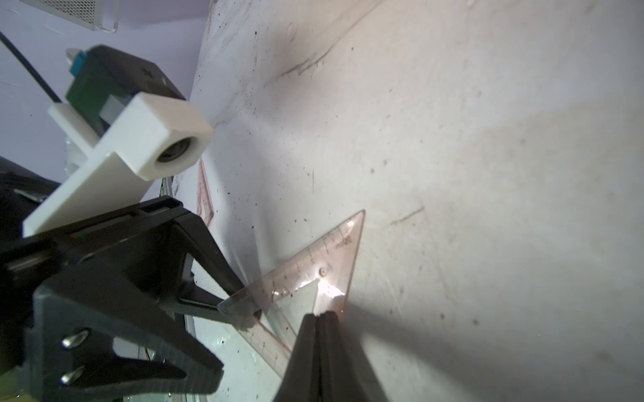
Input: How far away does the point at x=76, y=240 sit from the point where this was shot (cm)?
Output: 10.7cm
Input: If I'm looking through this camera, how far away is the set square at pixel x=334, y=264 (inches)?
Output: 4.1in
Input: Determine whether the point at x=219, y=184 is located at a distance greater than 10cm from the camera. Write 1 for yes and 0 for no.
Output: 1
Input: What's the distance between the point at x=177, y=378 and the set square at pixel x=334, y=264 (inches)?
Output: 3.6in
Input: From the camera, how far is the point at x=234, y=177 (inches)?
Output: 8.1in
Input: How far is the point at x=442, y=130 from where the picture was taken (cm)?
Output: 7.2cm
